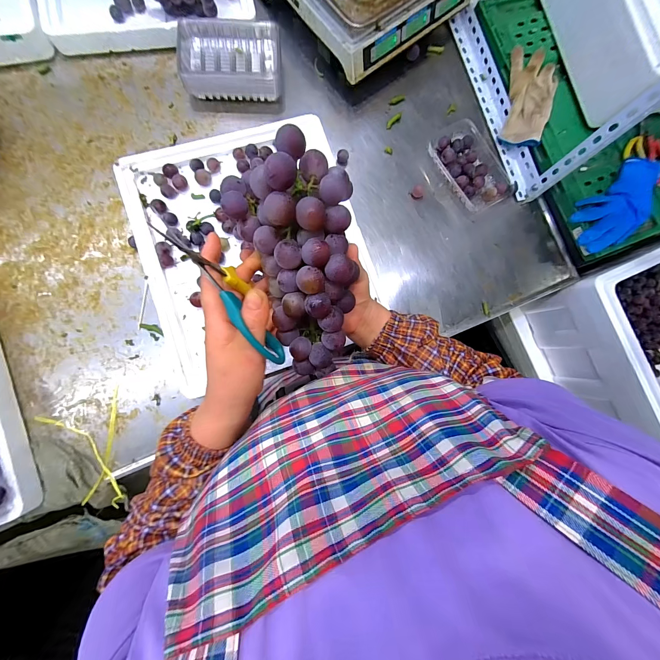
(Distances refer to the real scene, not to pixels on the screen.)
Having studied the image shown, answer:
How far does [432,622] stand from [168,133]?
75.5 cm

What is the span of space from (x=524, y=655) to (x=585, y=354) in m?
0.70

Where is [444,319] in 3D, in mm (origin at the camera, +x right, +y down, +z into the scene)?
(224, -20, 556)

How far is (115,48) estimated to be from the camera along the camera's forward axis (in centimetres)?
54.2

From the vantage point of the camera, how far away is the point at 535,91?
22.32 inches

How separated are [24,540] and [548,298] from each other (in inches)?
46.73

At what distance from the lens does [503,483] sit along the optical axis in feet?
0.58

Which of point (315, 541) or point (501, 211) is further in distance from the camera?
point (501, 211)

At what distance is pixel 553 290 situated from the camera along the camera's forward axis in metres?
0.61

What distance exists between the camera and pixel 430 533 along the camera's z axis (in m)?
0.16

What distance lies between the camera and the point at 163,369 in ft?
1.66

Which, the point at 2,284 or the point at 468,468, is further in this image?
the point at 2,284

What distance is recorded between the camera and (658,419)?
0.53 metres

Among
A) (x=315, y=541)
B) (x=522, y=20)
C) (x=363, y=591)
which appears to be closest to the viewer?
(x=363, y=591)

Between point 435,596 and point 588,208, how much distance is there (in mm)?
704

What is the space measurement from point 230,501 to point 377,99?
2.429ft

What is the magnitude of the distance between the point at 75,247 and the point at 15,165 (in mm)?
183

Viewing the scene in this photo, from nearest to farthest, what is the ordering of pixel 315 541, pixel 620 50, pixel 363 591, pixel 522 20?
pixel 363 591
pixel 315 541
pixel 620 50
pixel 522 20

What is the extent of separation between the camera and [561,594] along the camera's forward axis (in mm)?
132

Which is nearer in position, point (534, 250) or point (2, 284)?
point (2, 284)

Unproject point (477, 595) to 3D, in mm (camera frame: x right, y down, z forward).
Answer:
(71, 127, 136)

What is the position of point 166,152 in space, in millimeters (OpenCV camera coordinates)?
(-297, -321, 515)

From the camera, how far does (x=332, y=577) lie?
0.16 meters
